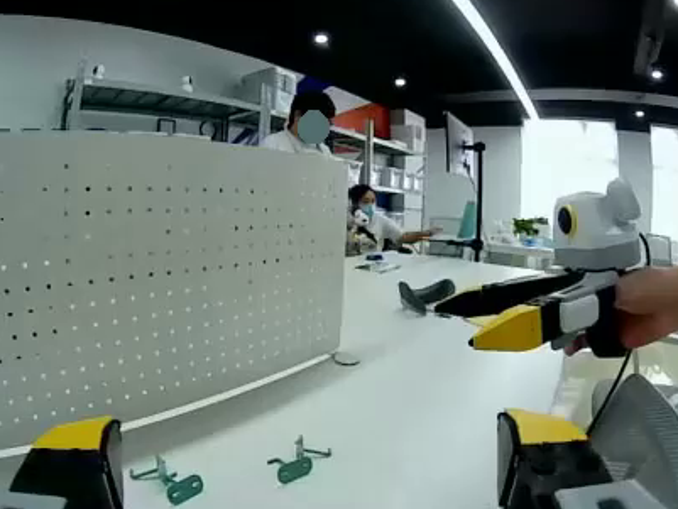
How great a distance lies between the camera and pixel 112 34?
81.63 inches

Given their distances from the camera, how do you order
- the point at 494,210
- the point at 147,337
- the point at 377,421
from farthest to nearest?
the point at 494,210 > the point at 377,421 > the point at 147,337

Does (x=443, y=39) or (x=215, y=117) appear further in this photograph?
(x=443, y=39)

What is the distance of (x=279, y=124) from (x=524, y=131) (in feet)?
13.438

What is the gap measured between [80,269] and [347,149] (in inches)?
163.34

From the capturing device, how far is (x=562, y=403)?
1.721 metres

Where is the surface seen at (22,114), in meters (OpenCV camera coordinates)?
(-2.216, -1.018, 1.640)

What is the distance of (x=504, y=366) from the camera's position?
2.081ft

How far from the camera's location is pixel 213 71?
2917 mm

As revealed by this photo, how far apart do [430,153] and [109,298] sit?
18.213ft

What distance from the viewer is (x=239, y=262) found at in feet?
1.605

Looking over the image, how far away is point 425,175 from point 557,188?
213.5 cm

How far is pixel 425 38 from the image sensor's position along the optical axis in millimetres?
3379

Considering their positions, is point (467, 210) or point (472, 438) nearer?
point (472, 438)

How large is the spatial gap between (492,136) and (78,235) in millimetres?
6022

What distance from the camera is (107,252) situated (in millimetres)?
341

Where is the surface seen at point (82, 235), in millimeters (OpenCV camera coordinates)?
(-276, -20, 314)

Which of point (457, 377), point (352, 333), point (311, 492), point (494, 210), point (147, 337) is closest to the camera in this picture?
point (311, 492)

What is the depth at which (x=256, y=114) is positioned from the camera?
2.854 meters

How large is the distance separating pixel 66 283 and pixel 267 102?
2725 millimetres

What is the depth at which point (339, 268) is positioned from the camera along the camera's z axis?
66.4 cm

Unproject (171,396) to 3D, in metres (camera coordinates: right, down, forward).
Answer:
(-0.225, 0.196, 0.422)

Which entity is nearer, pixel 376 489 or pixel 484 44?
pixel 376 489
